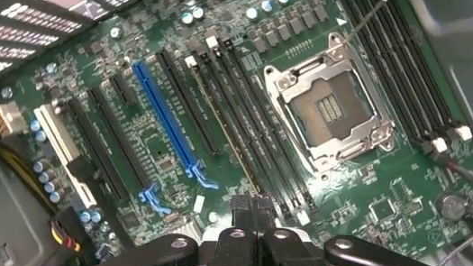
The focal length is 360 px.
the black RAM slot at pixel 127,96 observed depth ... 27.1 cm
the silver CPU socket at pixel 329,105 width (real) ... 7.6 cm
